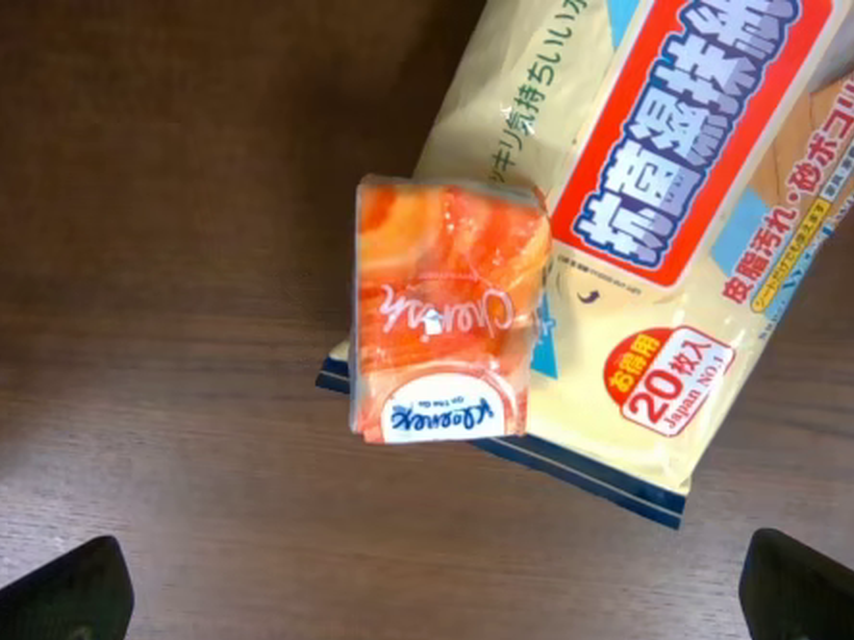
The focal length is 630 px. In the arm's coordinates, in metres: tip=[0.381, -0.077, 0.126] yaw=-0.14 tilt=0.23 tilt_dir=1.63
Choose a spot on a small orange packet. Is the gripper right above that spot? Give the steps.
Small orange packet: at (449, 306)
Where the gripper would land: (451, 397)
Offset right in the image ≈ -0.002 m
Offset up in the image ≈ 0.026 m
Image right, in the arm's axes = (cos(yaw), sin(yaw)) = (cos(-0.14), sin(-0.14)) = (0.990, -0.140)
Image up, in the arm's axes = (-sin(yaw), cos(yaw)) = (0.140, 0.990)
Move = offset right × image right + offset up × image up = -0.002 × (0.990, -0.140) + 0.026 × (0.140, 0.990) = (0.002, 0.026) m
New position = tip + move = (0.381, -0.077) + (0.002, 0.026) = (0.383, -0.051) m
Length of the move = √(0.002² + 0.026²) = 0.026 m
Lined up (within 0.02 m)? 0.026 ≥ 0.02, so no
